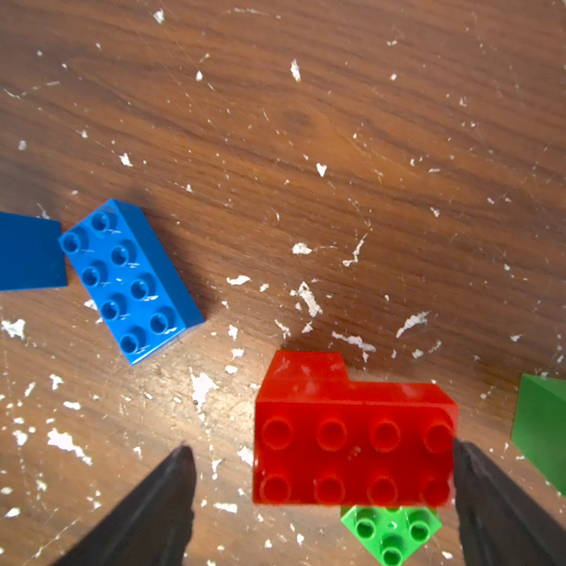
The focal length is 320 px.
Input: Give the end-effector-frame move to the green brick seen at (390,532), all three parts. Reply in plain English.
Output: I'd say 32 mm to the right, 62 mm down and 16 mm forward.
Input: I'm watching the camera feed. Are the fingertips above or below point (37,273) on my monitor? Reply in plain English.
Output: The fingertips appear below point (37,273) in the photo.
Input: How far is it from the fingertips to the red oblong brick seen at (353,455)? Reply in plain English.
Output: 12 mm from the fingertips.
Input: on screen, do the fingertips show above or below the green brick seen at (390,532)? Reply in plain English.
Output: In the image, the fingertips are above the green brick seen at (390,532).
